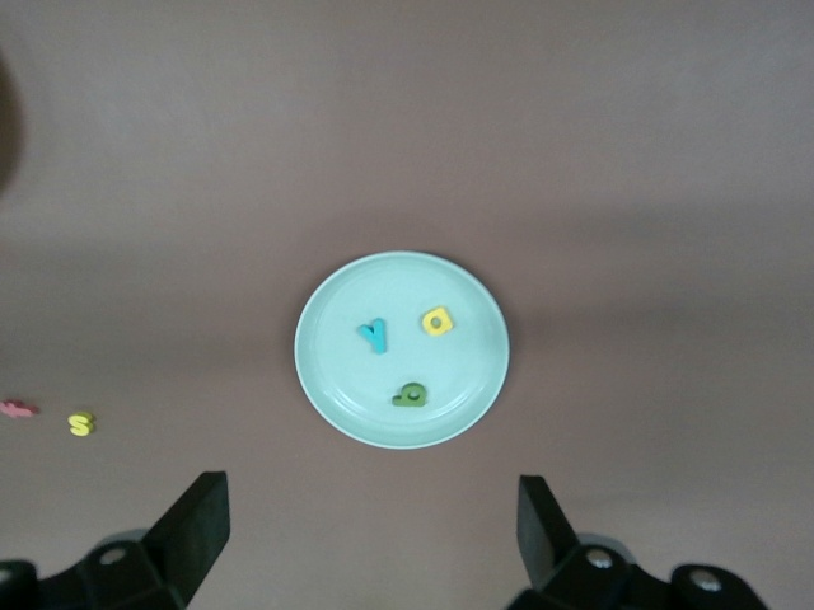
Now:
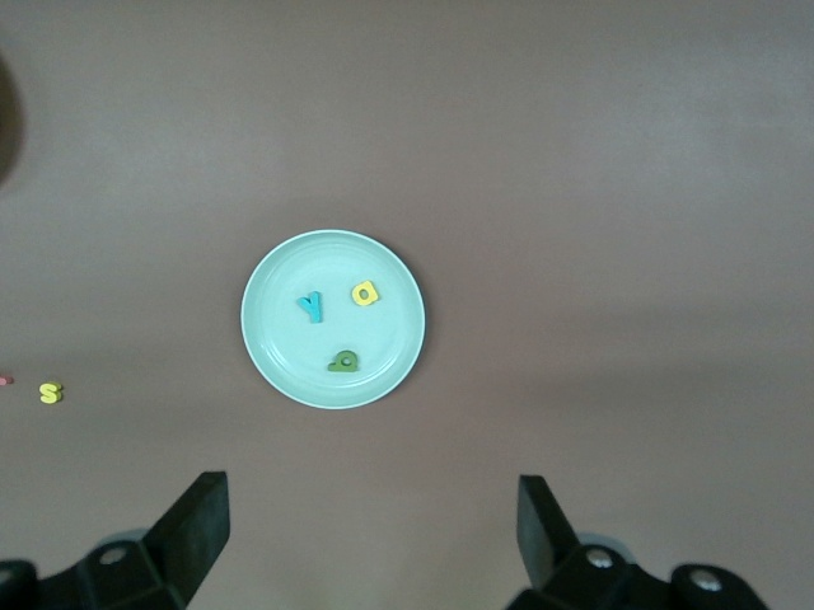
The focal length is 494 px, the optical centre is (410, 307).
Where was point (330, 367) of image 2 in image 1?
[394, 401]
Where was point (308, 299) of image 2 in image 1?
[370, 327]
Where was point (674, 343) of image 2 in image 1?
[794, 377]
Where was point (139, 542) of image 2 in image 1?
on the gripper
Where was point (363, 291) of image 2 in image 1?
[435, 319]
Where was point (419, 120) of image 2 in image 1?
[510, 113]
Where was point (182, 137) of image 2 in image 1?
[216, 135]
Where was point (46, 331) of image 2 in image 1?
[70, 358]
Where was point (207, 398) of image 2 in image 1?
[255, 431]
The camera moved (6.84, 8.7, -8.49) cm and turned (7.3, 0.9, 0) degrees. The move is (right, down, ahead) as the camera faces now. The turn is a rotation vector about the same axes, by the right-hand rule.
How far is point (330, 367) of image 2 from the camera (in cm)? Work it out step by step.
In image 1: (394, 401)
Lens distortion: small
With the camera's turn undone = (394, 401) rotated by (-7.3, -0.9, 0) degrees = (386, 468)
Parallax in y = 468 - 367 = 101 px
Pixels from centre = 468 - 307 = 161 px
Depth = (focal length · move down - pixels from centre · move ahead) / parallax = (494 · 8.7 - 161 · (-8.49)) / 101 = (4297.8 - (-1366.89)) / 101 = 5664.69 / 101 = 56.1 cm
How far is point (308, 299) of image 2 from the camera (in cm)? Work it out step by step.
In image 1: (370, 327)
Lens distortion: small
With the camera's turn undone = (370, 327) rotated by (-7.3, -0.9, 0) degrees = (362, 391)
Parallax in y = 391 - 299 = 92 px
Pixels from centre = 391 - 307 = 84 px
Depth = (focal length · move down - pixels from centre · move ahead) / parallax = (494 · 8.7 - 84 · (-8.49)) / 92 = (4297.8 - (-713.16)) / 92 = 5010.96 / 92 = 54.5 cm
